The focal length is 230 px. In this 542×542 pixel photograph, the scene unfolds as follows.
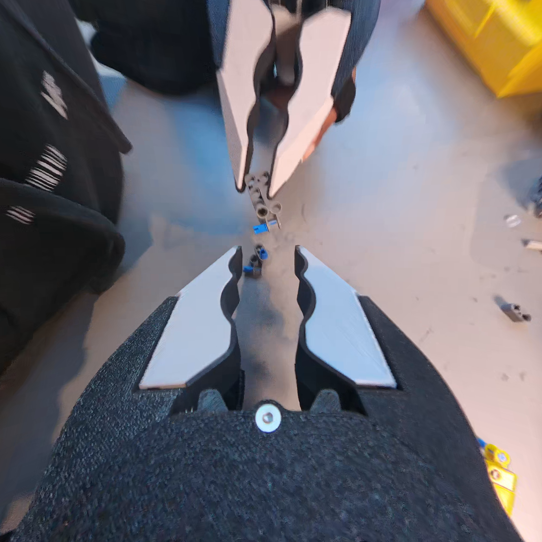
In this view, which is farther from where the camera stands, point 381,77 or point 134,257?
point 381,77

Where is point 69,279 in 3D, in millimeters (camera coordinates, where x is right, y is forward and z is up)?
(-143, 162, -6)

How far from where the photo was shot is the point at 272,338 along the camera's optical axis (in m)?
0.168

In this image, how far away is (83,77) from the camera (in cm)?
16.6

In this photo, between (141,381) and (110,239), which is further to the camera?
(110,239)

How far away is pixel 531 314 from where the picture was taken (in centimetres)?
16.9

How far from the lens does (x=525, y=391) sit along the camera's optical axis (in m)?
0.153

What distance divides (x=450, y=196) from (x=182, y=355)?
0.250 m

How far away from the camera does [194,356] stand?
0.070 metres

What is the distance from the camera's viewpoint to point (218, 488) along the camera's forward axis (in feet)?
0.136

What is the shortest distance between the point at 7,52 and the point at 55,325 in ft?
0.550

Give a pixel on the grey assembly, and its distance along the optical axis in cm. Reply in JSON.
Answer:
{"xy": [262, 202], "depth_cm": 14.2}

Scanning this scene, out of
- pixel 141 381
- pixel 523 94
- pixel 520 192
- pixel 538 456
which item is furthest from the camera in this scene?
pixel 523 94

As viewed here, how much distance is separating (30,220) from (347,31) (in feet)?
0.667

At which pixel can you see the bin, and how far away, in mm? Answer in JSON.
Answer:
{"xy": [492, 44], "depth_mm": 219}

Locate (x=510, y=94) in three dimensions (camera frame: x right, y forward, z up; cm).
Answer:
(25.0, 23.8, 18.5)

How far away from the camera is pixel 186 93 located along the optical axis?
0.833ft

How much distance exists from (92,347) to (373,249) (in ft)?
0.759

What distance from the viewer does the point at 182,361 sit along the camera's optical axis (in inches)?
2.67
